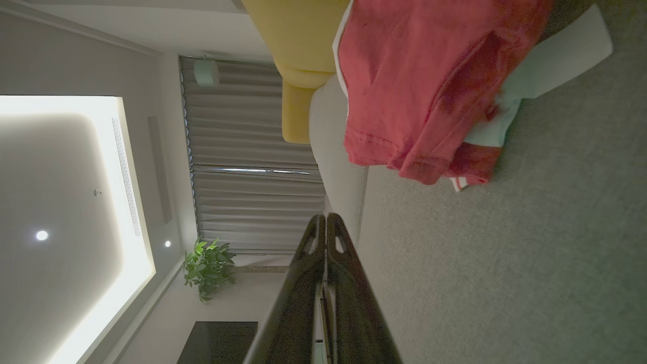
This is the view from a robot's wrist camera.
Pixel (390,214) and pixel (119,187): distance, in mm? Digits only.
3395

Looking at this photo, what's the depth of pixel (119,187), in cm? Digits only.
272

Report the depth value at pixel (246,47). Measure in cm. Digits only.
245

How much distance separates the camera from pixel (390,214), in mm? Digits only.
282

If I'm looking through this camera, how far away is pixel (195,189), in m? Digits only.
3.79

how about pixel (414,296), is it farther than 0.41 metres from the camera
no

